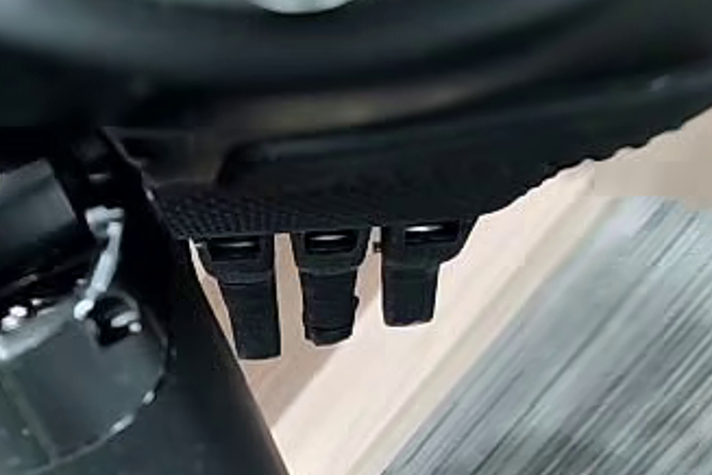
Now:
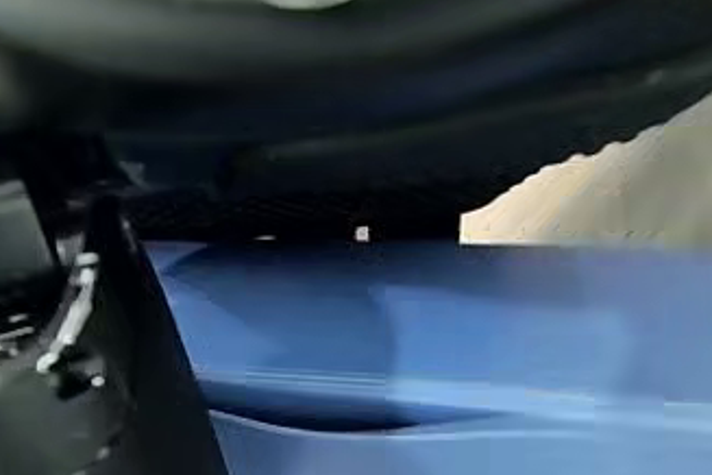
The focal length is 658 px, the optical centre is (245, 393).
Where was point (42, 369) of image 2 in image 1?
moved
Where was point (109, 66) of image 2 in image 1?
on the gripper
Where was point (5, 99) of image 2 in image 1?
on the gripper
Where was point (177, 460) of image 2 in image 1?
on the gripper
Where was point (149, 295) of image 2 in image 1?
on the gripper
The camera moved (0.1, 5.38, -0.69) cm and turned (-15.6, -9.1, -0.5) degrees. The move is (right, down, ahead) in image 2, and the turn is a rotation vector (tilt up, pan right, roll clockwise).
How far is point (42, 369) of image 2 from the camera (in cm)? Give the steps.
Same point in image 1: it moved, so can't triangulate
Estimated depth ≈ 5.5 cm
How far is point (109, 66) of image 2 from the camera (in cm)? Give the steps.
Same point in image 1: it moves with the camera, so can't triangulate
Estimated depth ≈ 4.8 cm
